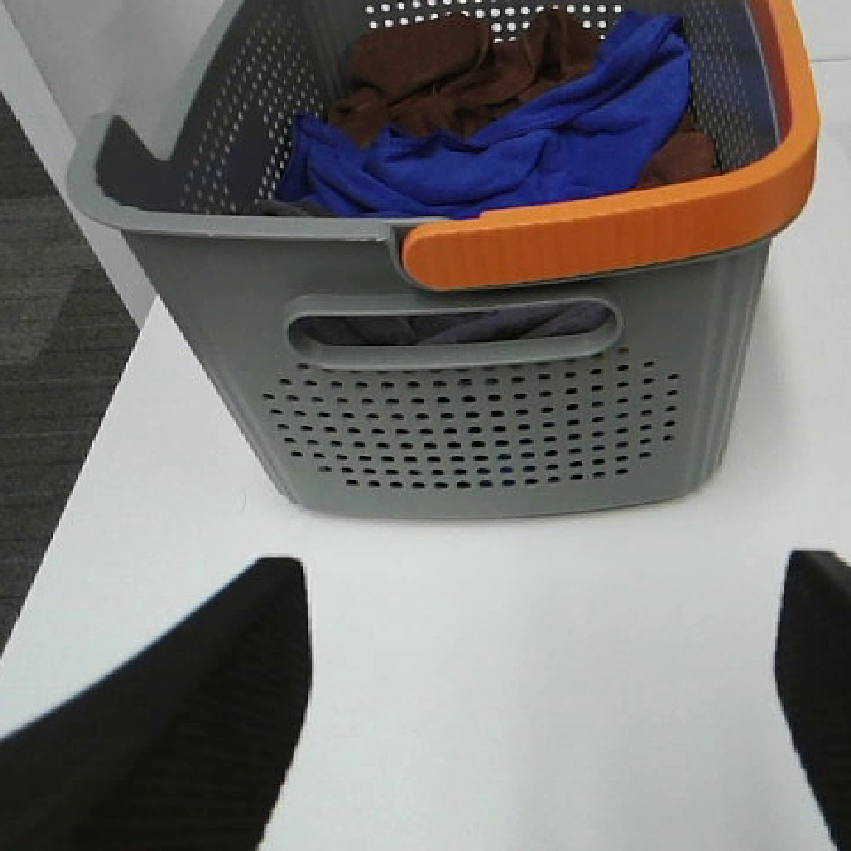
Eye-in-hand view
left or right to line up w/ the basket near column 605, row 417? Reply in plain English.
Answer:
To bring the tool in line with the basket near column 605, row 417, nudge it right.
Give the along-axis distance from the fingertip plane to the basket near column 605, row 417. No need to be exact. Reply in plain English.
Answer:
Ignoring sideways offset, the basket near column 605, row 417 is ahead of the fingertips along the approach axis by 232 millimetres.
